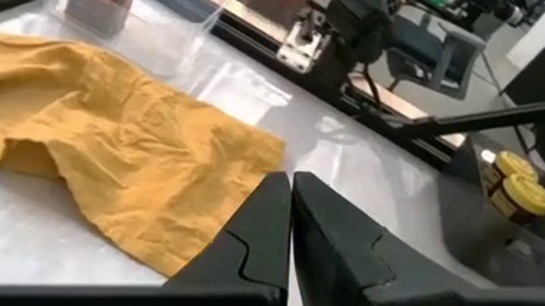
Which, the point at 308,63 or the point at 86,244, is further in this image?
the point at 308,63

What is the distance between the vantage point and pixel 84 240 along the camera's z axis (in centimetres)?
34.2

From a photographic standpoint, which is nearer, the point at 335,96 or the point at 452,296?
the point at 452,296

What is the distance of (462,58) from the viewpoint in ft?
7.288

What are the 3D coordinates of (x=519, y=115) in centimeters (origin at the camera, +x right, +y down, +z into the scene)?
(33.0, -5.1, 63.5)

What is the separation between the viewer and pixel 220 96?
1.881ft

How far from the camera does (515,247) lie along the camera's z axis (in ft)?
1.716

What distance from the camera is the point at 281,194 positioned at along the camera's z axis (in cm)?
9.2

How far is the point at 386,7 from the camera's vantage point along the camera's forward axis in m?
0.615

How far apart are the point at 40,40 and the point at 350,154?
0.392 metres

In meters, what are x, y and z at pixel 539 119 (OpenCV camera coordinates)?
(0.355, -0.045, 0.633)

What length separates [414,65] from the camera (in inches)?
91.91

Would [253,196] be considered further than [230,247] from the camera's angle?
Yes

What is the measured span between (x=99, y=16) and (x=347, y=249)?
0.510m

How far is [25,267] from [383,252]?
0.999 feet

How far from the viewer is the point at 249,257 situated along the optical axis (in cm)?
6.6

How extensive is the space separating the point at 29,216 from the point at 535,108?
61.4 centimetres
